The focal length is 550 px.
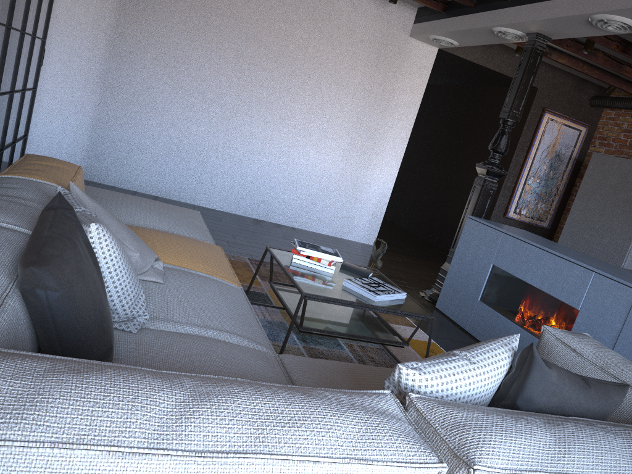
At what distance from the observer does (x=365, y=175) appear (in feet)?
21.1

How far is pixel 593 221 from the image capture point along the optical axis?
6153 mm

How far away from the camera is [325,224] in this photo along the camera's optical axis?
646 centimetres

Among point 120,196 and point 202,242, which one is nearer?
point 202,242

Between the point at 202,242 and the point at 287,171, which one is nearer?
the point at 202,242

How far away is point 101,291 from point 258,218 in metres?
4.76

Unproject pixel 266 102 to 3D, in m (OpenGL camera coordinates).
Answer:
(-0.53, 1.47, -5.85)

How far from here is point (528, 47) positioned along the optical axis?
452 centimetres

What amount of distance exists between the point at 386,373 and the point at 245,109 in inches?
172

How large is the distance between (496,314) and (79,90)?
169 inches

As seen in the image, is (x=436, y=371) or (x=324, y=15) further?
(x=324, y=15)

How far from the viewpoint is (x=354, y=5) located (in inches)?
230

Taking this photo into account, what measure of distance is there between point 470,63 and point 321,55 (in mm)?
1949

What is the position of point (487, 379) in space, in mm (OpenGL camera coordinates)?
(439, -355, -1403)

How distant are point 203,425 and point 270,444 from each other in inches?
4.5

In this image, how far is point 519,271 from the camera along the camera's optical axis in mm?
3831

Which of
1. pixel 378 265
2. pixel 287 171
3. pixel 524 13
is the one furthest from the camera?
pixel 287 171

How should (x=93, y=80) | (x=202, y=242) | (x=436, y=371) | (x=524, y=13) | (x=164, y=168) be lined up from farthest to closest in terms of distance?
(x=164, y=168), (x=93, y=80), (x=524, y=13), (x=202, y=242), (x=436, y=371)

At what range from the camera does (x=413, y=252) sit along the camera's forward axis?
7097mm

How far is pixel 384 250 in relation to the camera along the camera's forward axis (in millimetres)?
3330

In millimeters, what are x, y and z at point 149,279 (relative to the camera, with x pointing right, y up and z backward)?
(-629, -146, -2063)

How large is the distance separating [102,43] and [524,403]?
513 cm

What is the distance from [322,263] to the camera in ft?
9.97
